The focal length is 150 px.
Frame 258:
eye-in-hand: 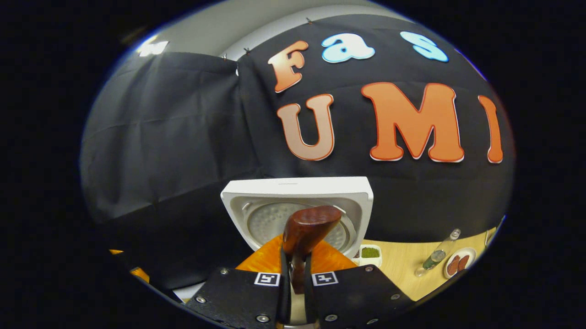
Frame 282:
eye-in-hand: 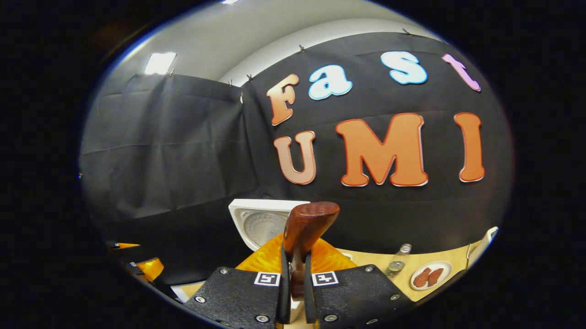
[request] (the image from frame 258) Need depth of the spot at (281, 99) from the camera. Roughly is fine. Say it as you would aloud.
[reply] Sixty-three centimetres
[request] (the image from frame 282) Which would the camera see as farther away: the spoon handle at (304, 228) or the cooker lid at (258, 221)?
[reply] The cooker lid
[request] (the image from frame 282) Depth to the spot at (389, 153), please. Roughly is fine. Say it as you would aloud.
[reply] Forty-six centimetres
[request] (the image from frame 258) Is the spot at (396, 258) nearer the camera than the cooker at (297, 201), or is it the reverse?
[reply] The cooker at (297, 201)
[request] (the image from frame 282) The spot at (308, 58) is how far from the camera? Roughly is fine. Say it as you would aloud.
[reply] Sixty-one centimetres
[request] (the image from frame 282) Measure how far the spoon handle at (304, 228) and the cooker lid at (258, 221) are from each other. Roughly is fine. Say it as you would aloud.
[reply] Thirty-three centimetres
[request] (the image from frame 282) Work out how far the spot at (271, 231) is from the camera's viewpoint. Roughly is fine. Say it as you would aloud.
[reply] Thirty-six centimetres
